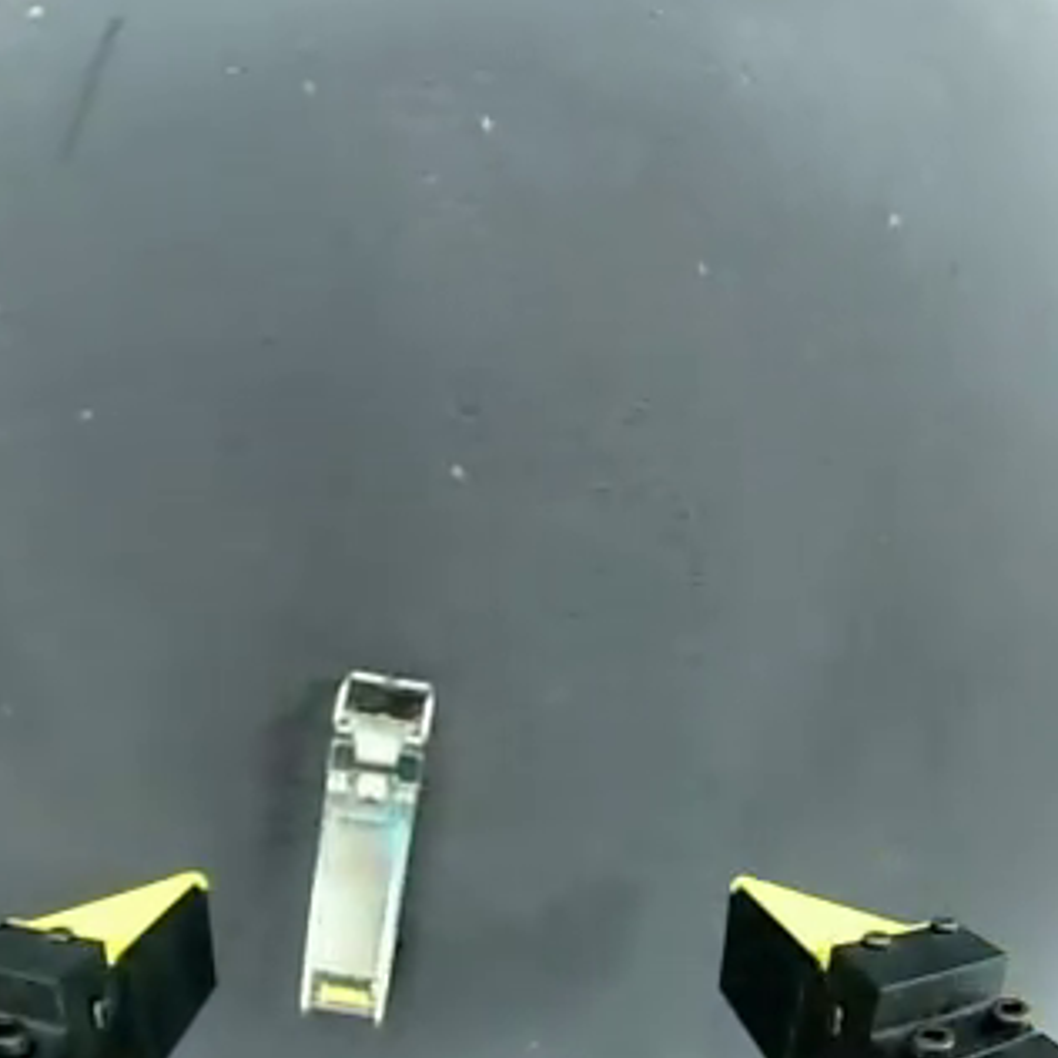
How wide must the gripper open to fit around the small silver rectangular optical module, in cm? -> 1.4 cm.
